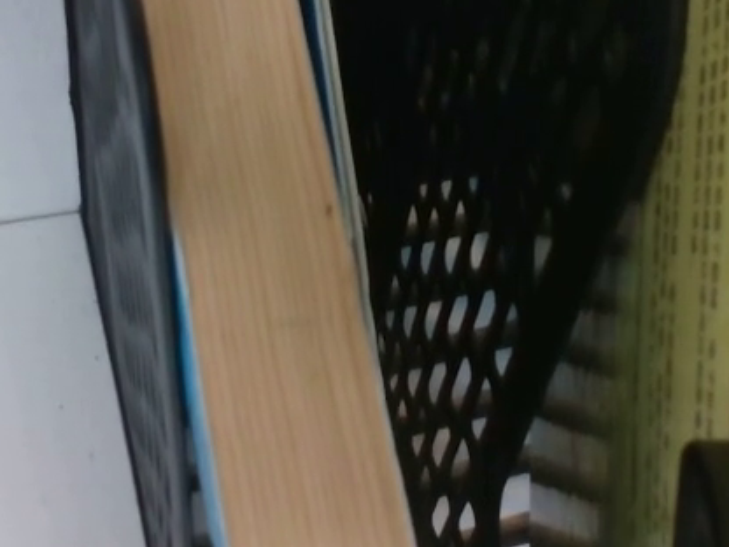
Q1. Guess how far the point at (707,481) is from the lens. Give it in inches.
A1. 4 inches.

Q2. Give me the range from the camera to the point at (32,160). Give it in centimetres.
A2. 42 centimetres.

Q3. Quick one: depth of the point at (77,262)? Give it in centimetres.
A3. 43 centimetres.

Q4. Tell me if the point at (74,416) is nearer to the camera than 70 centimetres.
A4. Yes.

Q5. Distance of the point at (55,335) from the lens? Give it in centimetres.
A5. 42 centimetres.

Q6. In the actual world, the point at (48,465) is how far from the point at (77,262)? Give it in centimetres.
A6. 8 centimetres.

